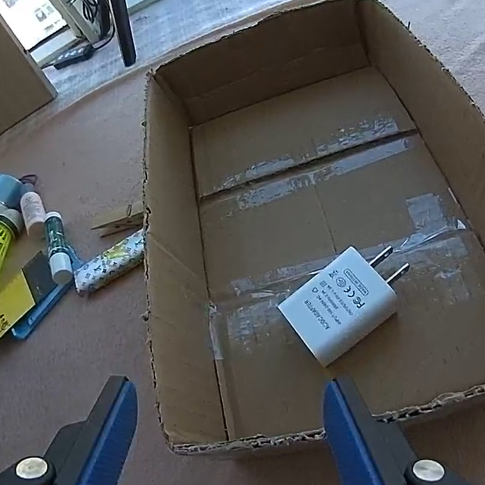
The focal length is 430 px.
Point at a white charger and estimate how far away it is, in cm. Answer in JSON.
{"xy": [341, 304], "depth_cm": 18.3}
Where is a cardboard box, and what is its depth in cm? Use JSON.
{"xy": [171, 239], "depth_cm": 22.2}
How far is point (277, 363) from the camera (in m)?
0.21
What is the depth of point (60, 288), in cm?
29.1
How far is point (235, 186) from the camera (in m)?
0.27
